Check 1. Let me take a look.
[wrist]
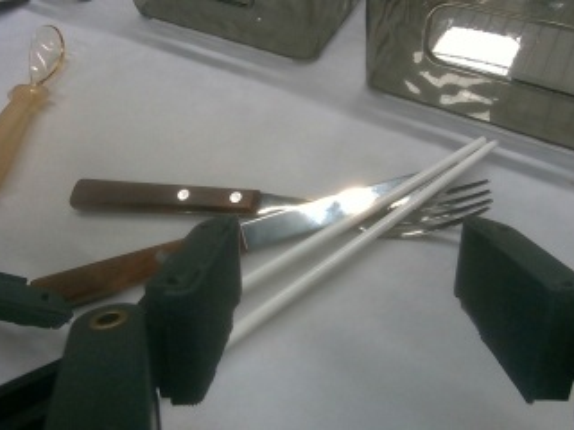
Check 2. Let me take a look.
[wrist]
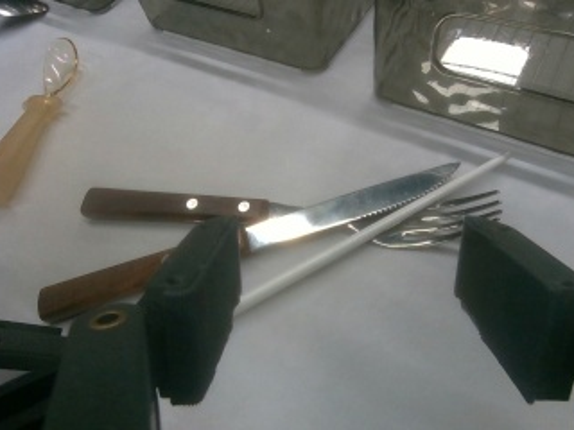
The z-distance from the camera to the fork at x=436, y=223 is 0.18 m.
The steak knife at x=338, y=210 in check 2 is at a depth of 0.18 m.
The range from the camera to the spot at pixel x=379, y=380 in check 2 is 0.15 m.
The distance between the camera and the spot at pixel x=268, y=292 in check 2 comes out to 0.18 m.
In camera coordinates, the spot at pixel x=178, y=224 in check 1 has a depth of 0.20 m.
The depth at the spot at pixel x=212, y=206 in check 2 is 0.19 m.
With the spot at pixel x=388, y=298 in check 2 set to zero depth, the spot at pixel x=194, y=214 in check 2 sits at 0.03 m.
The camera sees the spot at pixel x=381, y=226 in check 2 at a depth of 0.18 m.
